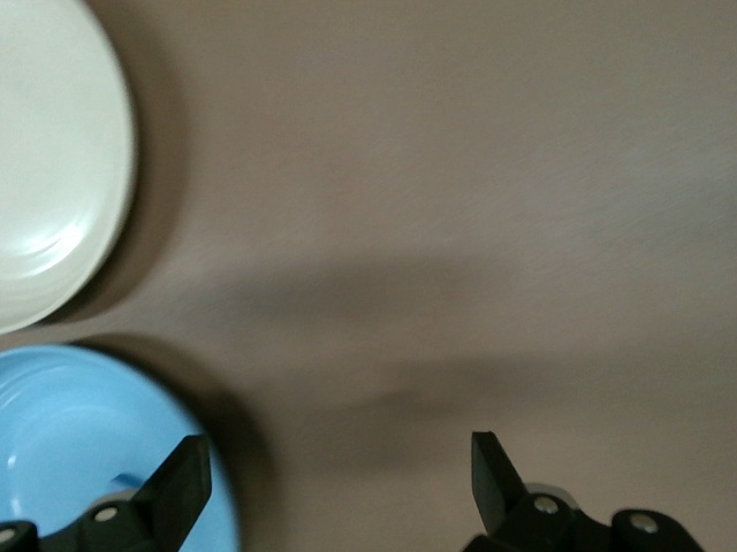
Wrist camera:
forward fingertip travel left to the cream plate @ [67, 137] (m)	0.09
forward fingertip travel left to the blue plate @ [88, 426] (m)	0.08
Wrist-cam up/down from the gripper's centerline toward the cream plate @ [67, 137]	up
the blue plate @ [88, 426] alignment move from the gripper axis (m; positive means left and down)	0.15, 0.03
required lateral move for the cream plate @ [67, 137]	left
